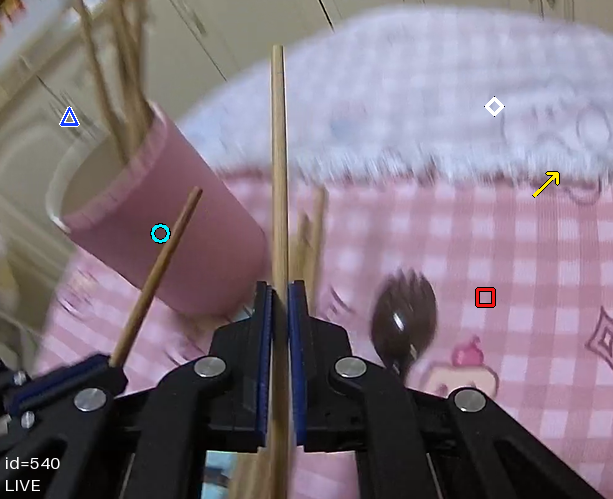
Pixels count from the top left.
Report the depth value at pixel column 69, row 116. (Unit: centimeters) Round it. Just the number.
89
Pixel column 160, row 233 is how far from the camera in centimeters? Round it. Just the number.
17
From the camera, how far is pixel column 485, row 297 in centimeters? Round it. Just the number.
17
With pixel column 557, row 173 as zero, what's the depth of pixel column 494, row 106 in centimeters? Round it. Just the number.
4
